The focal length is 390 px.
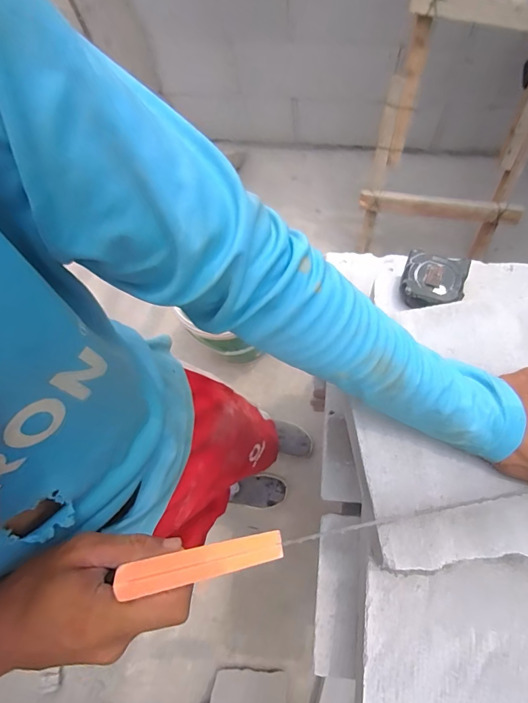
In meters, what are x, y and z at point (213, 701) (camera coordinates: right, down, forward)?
(-0.118, 0.905, 0.979)

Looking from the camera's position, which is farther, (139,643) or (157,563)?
(139,643)

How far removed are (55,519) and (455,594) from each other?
1.295 feet

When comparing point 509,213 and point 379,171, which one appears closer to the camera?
point 509,213

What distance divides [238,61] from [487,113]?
86.5cm

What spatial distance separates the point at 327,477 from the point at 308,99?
1469mm

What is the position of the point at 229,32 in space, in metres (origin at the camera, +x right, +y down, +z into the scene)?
(-0.091, -1.005, 1.289)

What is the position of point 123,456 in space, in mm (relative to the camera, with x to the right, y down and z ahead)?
(-124, 99, 371)

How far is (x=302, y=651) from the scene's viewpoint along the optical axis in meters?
1.076

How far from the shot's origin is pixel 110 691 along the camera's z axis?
1.115 m

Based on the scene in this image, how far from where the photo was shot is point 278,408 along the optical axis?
1338mm

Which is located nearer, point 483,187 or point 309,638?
point 309,638

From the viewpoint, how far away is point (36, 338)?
0.717 ft

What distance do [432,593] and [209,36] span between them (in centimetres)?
160.8

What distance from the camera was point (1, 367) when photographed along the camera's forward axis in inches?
8.28

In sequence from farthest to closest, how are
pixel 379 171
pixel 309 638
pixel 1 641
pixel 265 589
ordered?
pixel 379 171, pixel 265 589, pixel 309 638, pixel 1 641

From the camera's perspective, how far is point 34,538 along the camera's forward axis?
0.302 metres

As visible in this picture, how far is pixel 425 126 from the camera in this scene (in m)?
1.444

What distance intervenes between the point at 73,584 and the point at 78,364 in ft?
0.453

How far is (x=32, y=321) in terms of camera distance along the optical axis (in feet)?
0.690

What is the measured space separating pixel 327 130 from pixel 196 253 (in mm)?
1614

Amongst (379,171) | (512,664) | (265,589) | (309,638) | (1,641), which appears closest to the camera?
(1,641)

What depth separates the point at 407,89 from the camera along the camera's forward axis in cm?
102.4
